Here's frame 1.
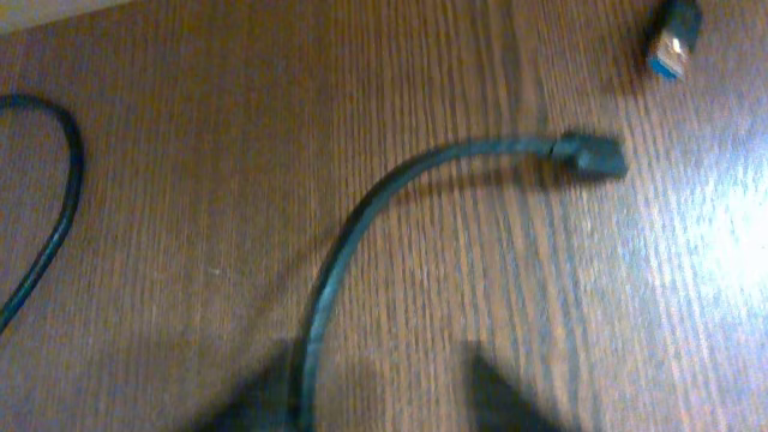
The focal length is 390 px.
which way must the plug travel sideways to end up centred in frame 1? left
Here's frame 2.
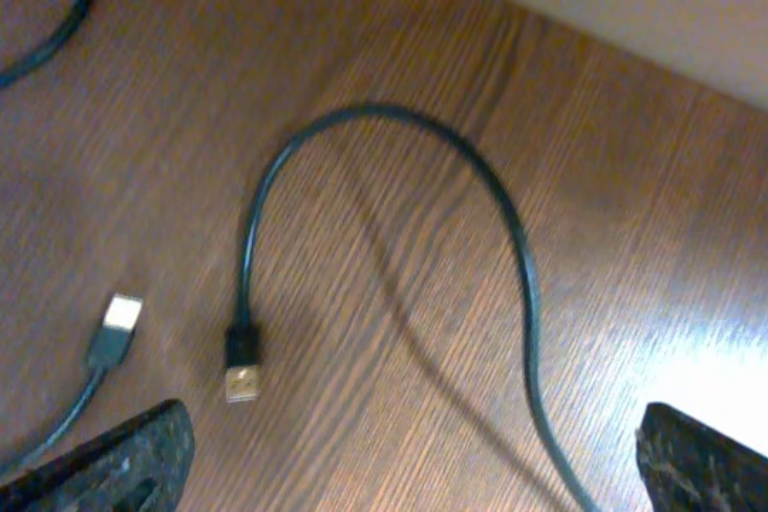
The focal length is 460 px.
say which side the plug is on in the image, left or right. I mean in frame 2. left
